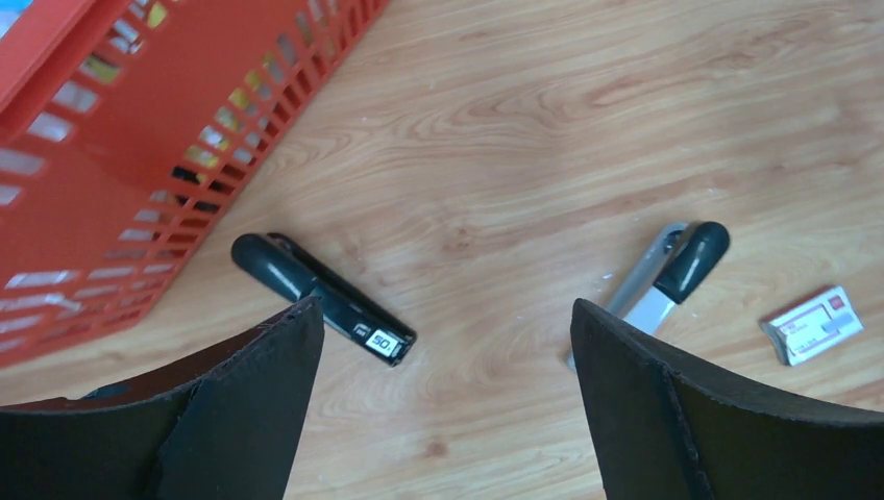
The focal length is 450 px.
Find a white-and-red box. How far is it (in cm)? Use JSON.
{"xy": [805, 328], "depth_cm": 35.7}
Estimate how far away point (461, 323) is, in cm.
36.9
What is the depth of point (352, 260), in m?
0.373
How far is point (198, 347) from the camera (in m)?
0.366
